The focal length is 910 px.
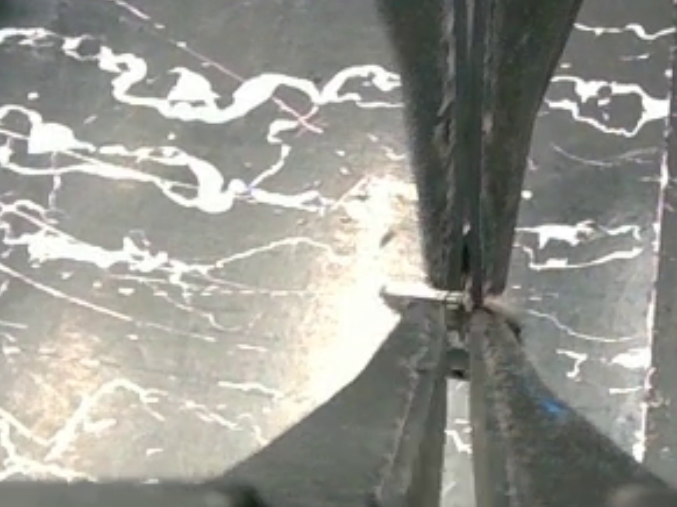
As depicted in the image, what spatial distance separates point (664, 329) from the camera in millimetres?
337

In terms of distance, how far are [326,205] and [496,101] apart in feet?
0.838

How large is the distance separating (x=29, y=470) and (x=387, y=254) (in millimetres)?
154

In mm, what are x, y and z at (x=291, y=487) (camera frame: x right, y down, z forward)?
(-4, 19, 78)

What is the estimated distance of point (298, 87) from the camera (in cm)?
38.9

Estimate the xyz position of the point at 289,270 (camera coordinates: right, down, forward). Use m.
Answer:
(-0.018, 0.007, 0.364)

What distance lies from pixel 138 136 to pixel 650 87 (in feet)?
0.704

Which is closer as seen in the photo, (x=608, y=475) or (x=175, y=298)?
(x=608, y=475)

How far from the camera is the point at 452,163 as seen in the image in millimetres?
123

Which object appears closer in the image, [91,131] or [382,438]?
[382,438]

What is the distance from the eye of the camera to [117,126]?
396 mm

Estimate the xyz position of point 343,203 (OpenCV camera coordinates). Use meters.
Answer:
(0.003, -0.020, 0.369)

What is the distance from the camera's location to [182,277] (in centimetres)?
37.0

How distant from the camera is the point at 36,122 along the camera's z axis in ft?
1.323

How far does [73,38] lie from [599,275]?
249 mm

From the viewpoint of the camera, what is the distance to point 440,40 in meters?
0.112

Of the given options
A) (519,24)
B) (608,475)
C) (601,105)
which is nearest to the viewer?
(608,475)

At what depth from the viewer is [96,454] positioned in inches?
13.89

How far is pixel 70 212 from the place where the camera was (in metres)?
0.387

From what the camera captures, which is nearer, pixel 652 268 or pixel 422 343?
pixel 422 343

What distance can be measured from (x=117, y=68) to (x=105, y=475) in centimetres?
17.0

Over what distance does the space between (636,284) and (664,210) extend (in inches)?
1.36

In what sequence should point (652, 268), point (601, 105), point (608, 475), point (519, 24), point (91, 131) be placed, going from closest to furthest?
point (608, 475), point (519, 24), point (652, 268), point (601, 105), point (91, 131)
